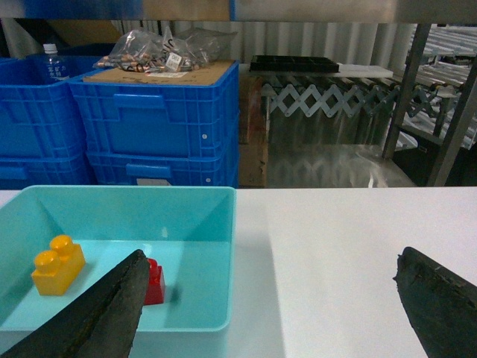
- left/right distance from the fingertips to the yellow brick at (58, 265)
Tell me briefly.
- About 24.2cm left.
- Tell me the sideways offset of the crate at (182, 227) relative to the end effector. Tell me briefly.
- I'd say 10.6cm left.
- Give the fingertip-relative position of the red block at (156, 289), gripper frame. Tell me briefly.
- 11.5cm left, 22.0cm down and 17.3cm forward to get there.
- wrist camera: gripper needs up or down to point at the yellow brick at (58, 265)? Tell me briefly.
- Shift down, then it points at the yellow brick at (58, 265).
- If we only count the gripper's forward direction, how far is the crate at (182, 227) from the fingertips? Tell me briefly.
- Estimated 29.4cm.
